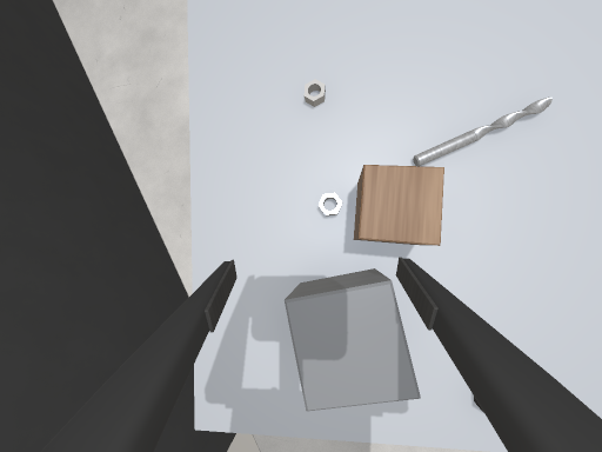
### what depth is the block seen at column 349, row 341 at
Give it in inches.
4.7 inches, roughly.

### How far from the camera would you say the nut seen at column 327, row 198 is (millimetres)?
I'd estimate 179 millimetres.

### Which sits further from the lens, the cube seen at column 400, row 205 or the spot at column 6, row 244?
The spot at column 6, row 244, by depth.

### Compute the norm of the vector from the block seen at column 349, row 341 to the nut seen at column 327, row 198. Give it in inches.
My estimate is 4.0 inches.

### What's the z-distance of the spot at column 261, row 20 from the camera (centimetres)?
About 20.5 centimetres from the camera.

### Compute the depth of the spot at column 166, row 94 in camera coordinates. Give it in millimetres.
Roughly 216 millimetres from the viewpoint.

